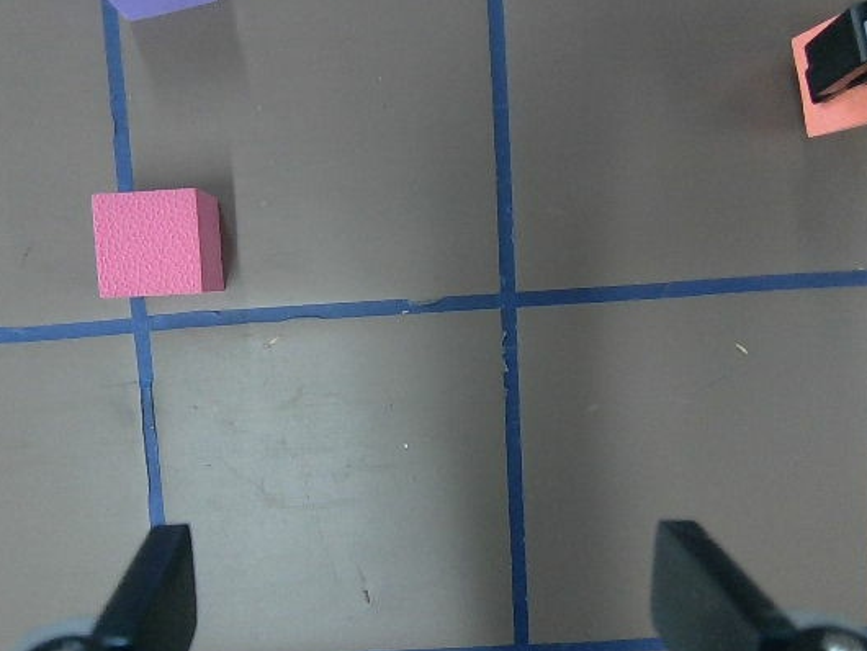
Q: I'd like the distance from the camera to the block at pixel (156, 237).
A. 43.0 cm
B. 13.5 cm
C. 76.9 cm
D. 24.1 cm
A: A. 43.0 cm
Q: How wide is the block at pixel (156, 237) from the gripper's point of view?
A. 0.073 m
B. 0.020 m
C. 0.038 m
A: A. 0.073 m
